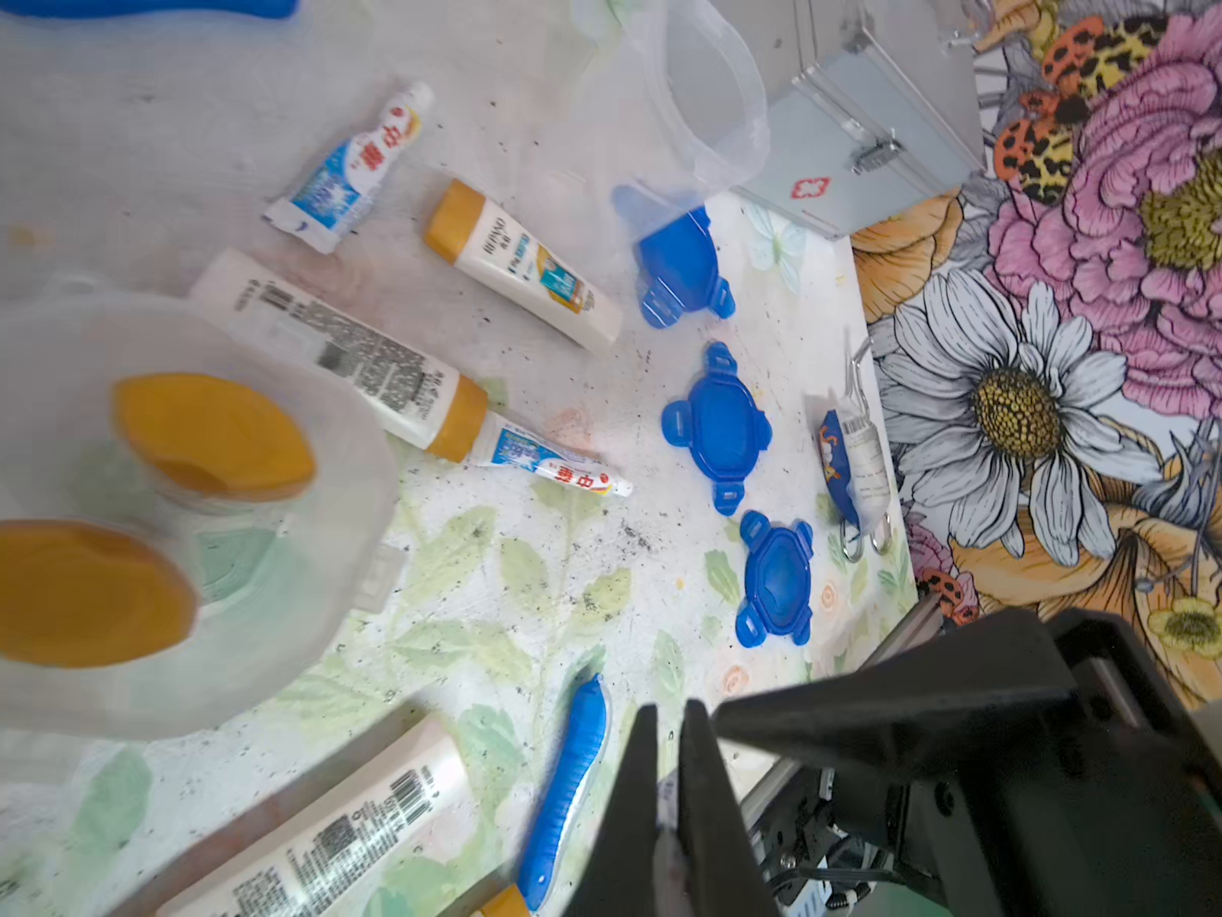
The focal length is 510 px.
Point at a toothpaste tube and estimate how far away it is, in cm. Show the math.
Position in the image: (332, 199)
Edge pixels: (293, 235), (421, 122)
Span in pixels = sqrt((421 - 293)^2 + (235 - 122)^2) = 171 px
Actual span: about 8.5 cm
Depth = focal length * actual span / span in pixels = 510 * 8.5 / 171 = 25.4 cm
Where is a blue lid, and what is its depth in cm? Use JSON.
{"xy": [719, 425], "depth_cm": 40.7}
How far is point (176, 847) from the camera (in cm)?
18.6
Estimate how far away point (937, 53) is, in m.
0.40
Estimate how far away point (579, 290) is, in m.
0.30
